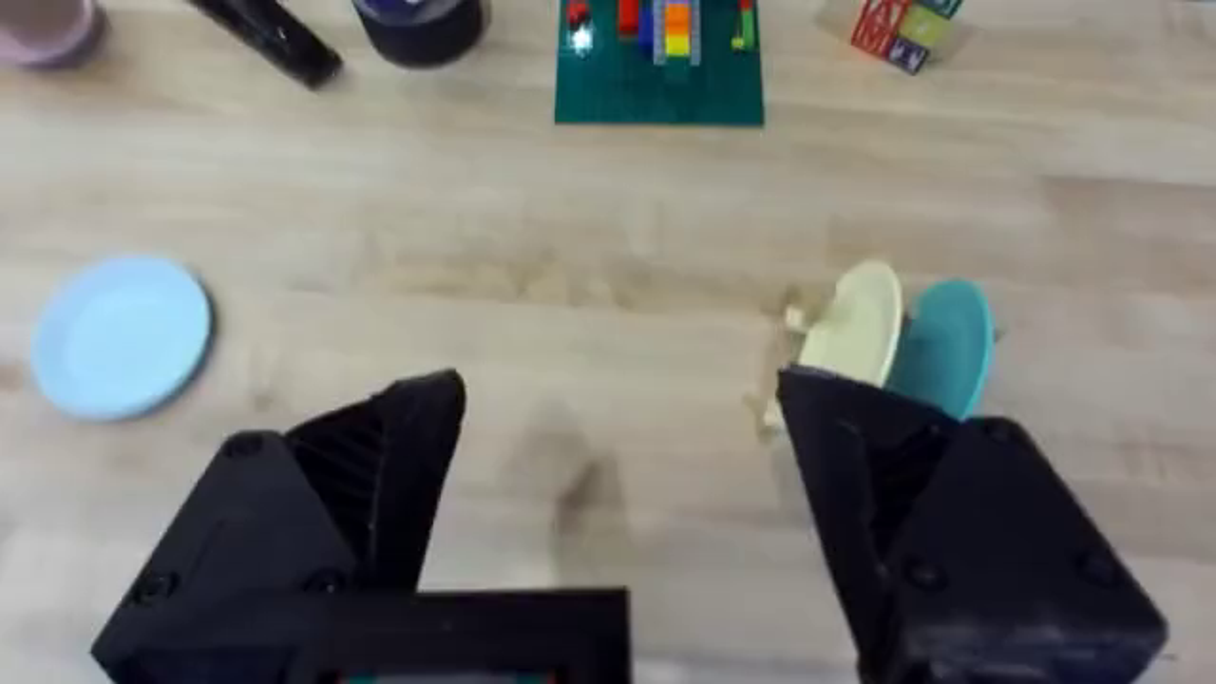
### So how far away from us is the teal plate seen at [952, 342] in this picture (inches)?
Roughly 15.5 in from the viewpoint.

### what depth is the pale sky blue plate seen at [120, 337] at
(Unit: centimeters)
I'd estimate 46.9 cm.

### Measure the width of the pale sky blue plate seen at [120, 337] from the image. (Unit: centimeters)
12.4 cm wide.

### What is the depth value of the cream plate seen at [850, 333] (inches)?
16.1 in.

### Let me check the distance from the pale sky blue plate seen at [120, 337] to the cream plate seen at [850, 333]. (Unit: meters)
I'd say 0.476 m.

